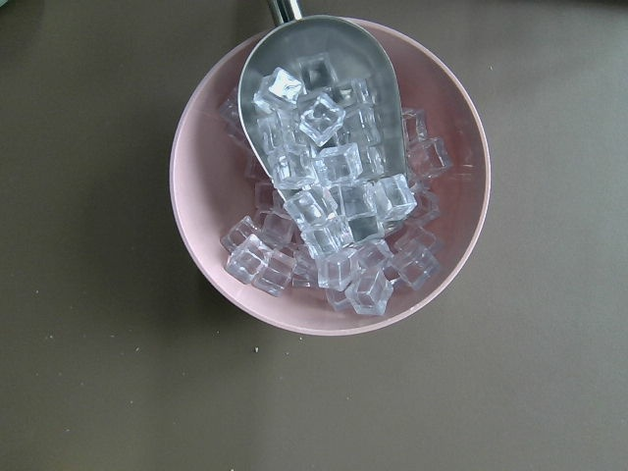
Q: Measure the pink ice bowl at x=330, y=177 to the spot at x=555, y=194, straight line. (Unit: mm)
A: 209 mm.
Q: What distance is the pink ice bowl at x=330, y=177 from the camera at in mm?
A: 284 mm.
Q: i need the depth for the spot at x=52, y=141
(Unit: mm)
A: 382 mm.
Q: Length of the straight line joining the spot at x=549, y=344 and the spot at x=80, y=394 in mm?
A: 385 mm.
Q: between the spot at x=422, y=114 and the spot at x=555, y=194 which is further from camera
A: The spot at x=555, y=194.
Q: Can you tell how far the spot at x=10, y=255 is from the camera in mm?
A: 378 mm.
Q: Please estimate how far the spot at x=422, y=114 lies from the spot at x=52, y=141. (Unit: mm)
A: 304 mm.
